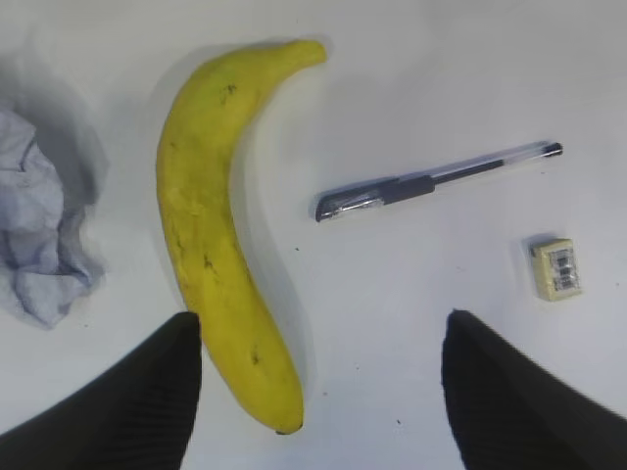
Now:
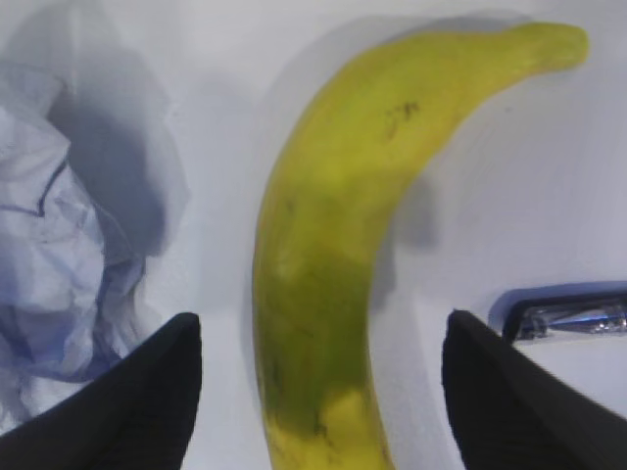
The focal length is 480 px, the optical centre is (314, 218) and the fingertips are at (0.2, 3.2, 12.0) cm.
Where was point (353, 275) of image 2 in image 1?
[216, 181]
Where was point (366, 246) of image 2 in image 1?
[221, 164]
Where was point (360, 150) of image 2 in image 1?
[207, 112]
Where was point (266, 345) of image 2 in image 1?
[171, 228]
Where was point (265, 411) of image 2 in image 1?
[174, 267]
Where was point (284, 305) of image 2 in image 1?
[178, 200]
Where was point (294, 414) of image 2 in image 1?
[192, 260]
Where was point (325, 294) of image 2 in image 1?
[201, 191]
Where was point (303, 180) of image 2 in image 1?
[178, 131]
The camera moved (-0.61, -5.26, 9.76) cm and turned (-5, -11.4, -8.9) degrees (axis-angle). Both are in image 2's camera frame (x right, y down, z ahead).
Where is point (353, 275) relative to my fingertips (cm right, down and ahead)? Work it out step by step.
Same point in image 1: (216, 181)
Lens distortion: small
With the camera's turn undone = (216, 181) rotated by (5, 11.4, 8.9) degrees = (322, 132)
Parallax in y = 132 - 275 = -143 px
Pixels from centre = 132 - 218 = -86 px
Depth = (focal length · move down - pixels from centre · move ahead) / parallax = (480 · (-5.26) - (-86) · 9.76) / (-143) = (-2524.8 - (-839.36)) / (-143) = -1685.44 / (-143) = 11.8 cm
Right of the camera = (x - centre x) · depth / focal length = (353 - 314) · 11.8 / 480 = 1.0 cm
Down from the camera = (y - centre y) · depth / focal length = (275 - 218) · 11.8 / 480 = 1.4 cm
Offset = (right, down, depth) - fingertips = (1.0, 1.4, 11.8) - (0.2, 3.2, 12.0) = (0.8, -1.8, -0.2) cm
If I closed now, would that point be between the fingertips? maybe
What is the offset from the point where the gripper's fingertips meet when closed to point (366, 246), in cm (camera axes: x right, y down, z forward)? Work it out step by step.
Same point in image 1: (221, 164)
Lens distortion: small
With the camera's turn undone = (221, 164) rotated by (5, 11.4, 8.9) degrees = (329, 116)
Parallax in y = 116 - 246 = -130 px
Pixels from centre = 116 - 218 = -102 px
Depth = (focal length · move down - pixels from centre · move ahead) / parallax = (480 · (-5.26) - (-102) · 9.76) / (-130) = (-2524.8 - (-995.52)) / (-130) = -1529.28 / (-130) = 11.8 cm
Right of the camera = (x - centre x) · depth / focal length = (366 - 314) · 11.8 / 480 = 1.3 cm
Down from the camera = (y - centre y) · depth / focal length = (246 - 218) · 11.8 / 480 = 0.7 cm
Offset = (right, down, depth) - fingertips = (1.3, 0.7, 11.8) - (0.2, 3.2, 12.0) = (1.1, -2.5, -0.2) cm
If I closed now, would that point be between the fingertips? no
